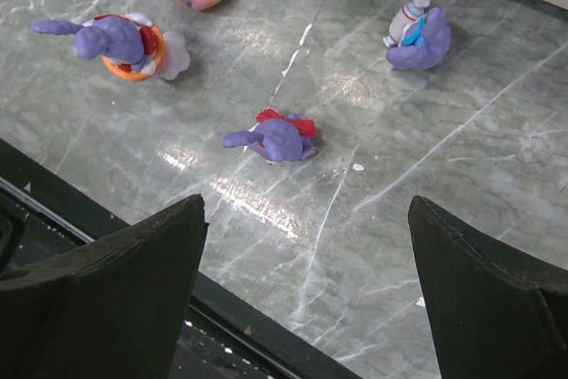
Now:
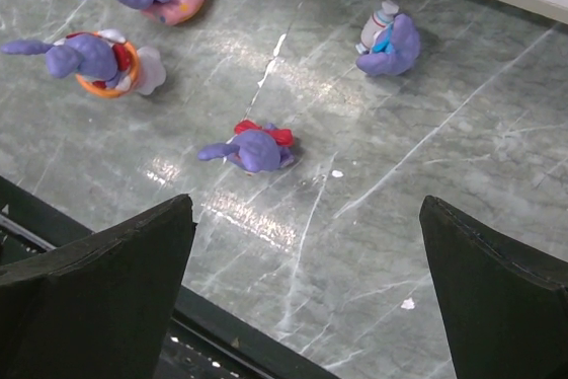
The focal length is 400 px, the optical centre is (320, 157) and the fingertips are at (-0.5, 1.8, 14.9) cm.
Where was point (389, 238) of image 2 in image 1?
[407, 234]
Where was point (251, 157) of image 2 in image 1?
[275, 146]
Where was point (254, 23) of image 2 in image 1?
[281, 12]
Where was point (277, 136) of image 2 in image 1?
[300, 127]
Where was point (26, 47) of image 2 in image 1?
[57, 27]
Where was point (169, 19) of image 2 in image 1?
[196, 5]
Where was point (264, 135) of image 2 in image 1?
[288, 125]
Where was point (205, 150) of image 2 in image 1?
[229, 137]
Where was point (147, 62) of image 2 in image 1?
[172, 47]
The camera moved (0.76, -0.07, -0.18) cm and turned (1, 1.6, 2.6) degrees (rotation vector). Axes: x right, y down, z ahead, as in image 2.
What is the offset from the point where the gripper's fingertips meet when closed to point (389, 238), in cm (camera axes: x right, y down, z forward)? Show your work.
In image 1: (407, 234)
Lens distortion: small, but there's too little parallax to triangulate reliably
Estimated depth ≈ 29.0 cm
Right of the camera = (x - centre x) * depth / focal length = (389 - 320) * 29.0 / 400 = 5.0 cm
Down from the camera = (y - centre y) * depth / focal length = (238 - 157) * 29.0 / 400 = 5.9 cm
Offset = (right, down, depth) - fingertips = (5.0, 5.9, 29.0) - (-0.5, 1.8, 14.9) = (5.5, 4.1, 14.1) cm
Is that point where the fingertips would close? no
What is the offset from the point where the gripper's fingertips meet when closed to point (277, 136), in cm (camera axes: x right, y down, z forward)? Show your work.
In image 1: (300, 127)
Lens distortion: small
Without the rotation = (300, 127) rotated by (-1, -1.6, -2.6) degrees = (288, 135)
Disparity in x = 288 - 277 = 11 px
Pixels from centre = 288 - 320 = -32 px
Depth = (focal length * move right - pixels from centre * move ahead) / disparity = (400 * 0.76 - (-32) * (-0.18)) / 11 = (304 - 5.76) / 11 = 298.24 / 11 = 27.1 cm
Right of the camera = (x - centre x) * depth / focal length = (277 - 320) * 27.1 / 400 = -2.9 cm
Down from the camera = (y - centre y) * depth / focal length = (136 - 157) * 27.1 / 400 = -1.4 cm
Offset = (right, down, depth) - fingertips = (-2.9, -1.4, 27.1) - (-0.5, 1.8, 14.9) = (-2.4, -3.2, 12.2) cm
Is that point where the fingertips would close? no
